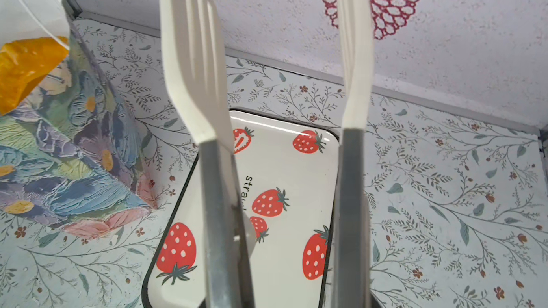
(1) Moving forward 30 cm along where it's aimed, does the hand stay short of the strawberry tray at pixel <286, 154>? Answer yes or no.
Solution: yes
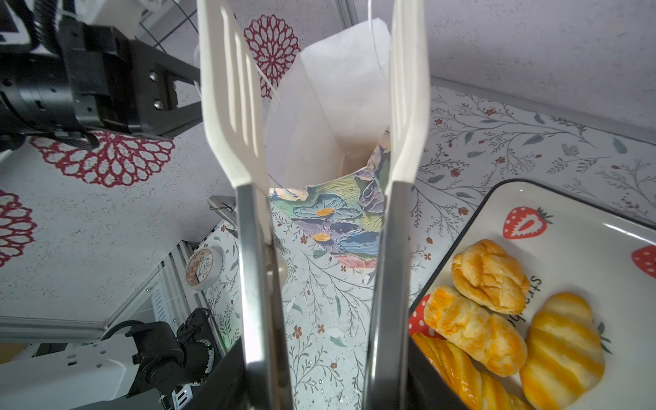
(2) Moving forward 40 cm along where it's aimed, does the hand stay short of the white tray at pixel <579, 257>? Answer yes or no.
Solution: no
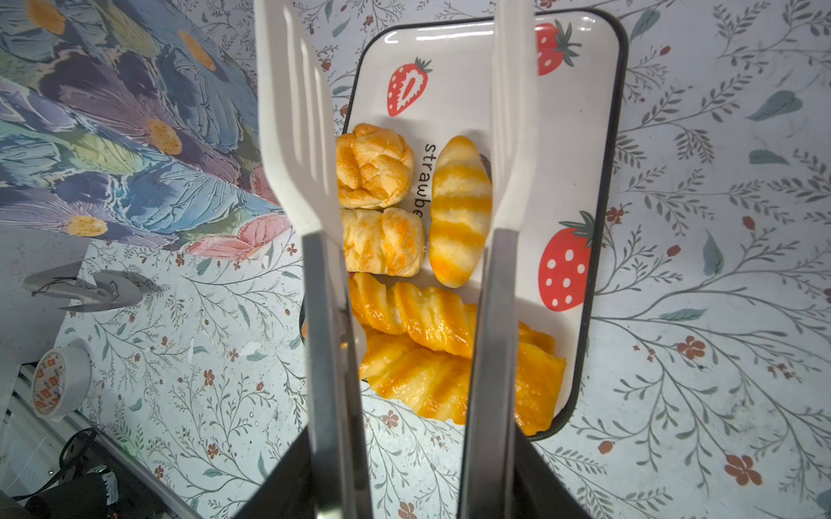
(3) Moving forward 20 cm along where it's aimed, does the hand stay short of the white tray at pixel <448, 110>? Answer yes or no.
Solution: yes
